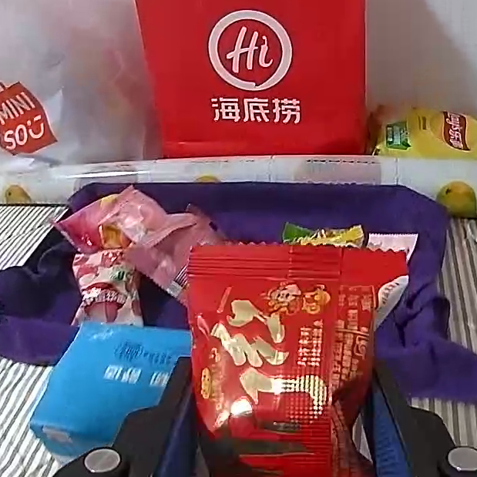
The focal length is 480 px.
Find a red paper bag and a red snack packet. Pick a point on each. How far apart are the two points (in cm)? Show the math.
Red paper bag: pixel (252, 22), depth ≈ 41.7 cm
Red snack packet: pixel (282, 321), depth ≈ 10.4 cm
Gap across the image ≈ 23.5 cm
Depth gap = 41.7 − 10.4 = 31.3 cm
Total distance = √(gap across the image² + depth gap²) = √(23.5² + 31.3²) = 39.1 cm
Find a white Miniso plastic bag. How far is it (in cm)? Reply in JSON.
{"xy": [38, 89], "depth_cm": 45.1}
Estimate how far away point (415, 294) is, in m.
0.319
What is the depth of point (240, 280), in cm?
11.3
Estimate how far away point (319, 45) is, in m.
0.418
